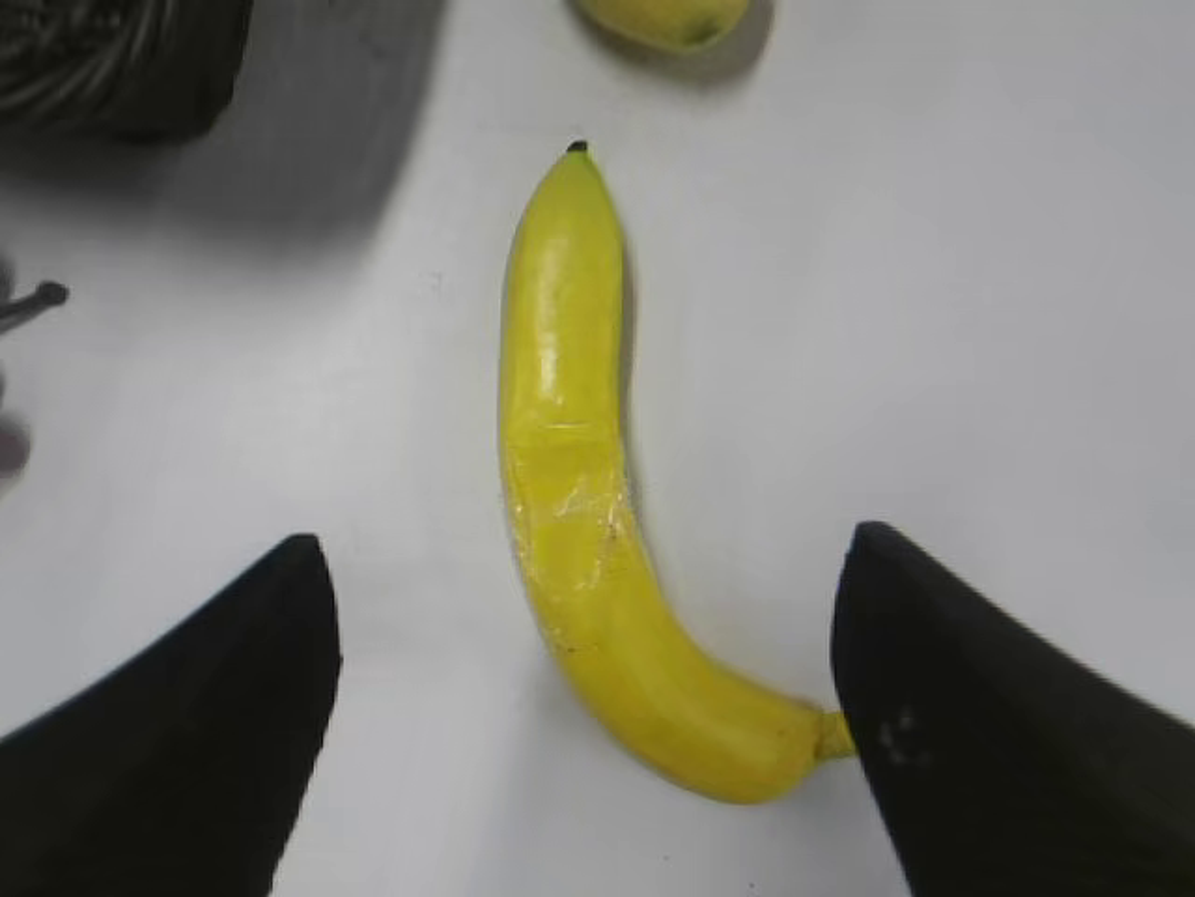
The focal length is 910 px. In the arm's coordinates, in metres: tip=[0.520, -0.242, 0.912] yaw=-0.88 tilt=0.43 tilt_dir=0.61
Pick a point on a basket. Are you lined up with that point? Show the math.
Basket: pixel (139, 70)
Where the gripper would land: (569, 520)
Gap right in the picture ~ -0.083 m
Gap up in the picture ~ 0.092 m
Picture right, in the arm's axes = (cos(yaw), sin(yaw)) = (cos(-0.88), sin(-0.88)) = (0.637, -0.771)
Picture up, in the arm's axes = (-sin(yaw), cos(yaw)) = (0.771, 0.637)
Move = gap right * picture right + gap up * picture up = -0.083 * (0.637, -0.771) + 0.092 * (0.771, 0.637) = (0.018, 0.123) m
Target = tip + move = (0.520, -0.242) + (0.018, 0.123) = (0.538, -0.119) m
Length of the move = sqrt(0.018**2 + 0.123**2) = 0.124 m
Lined up (within 0.02 m)? 0.124 >= 0.02, so no
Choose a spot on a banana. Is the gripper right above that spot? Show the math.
Banana: pixel (719, 733)
Where the gripper would land: (569, 520)
Gap right in the picture ~ 0.035 m
Gap up in the picture ~ -0.051 m
Picture right, in the arm's axes = (cos(yaw), sin(yaw)) = (cos(-0.88), sin(-0.88)) = (0.637, -0.771)
Picture up, in the arm's axes = (-sin(yaw), cos(yaw)) = (0.771, 0.637)
Move = gap right * picture right + gap up * picture up = 0.035 * (0.637, -0.771) + (-0.051) * (0.771, 0.637) = (-0.017, -0.059) m
Target = tip + move = (0.520, -0.242) + (-0.017, -0.059) = (0.503, -0.301) m
Length of the move = sqrt((-0.017)**2 + (-0.059)**2) = 0.061 m
Lined up (within 0.02 m)? 0.061 >= 0.02, so no
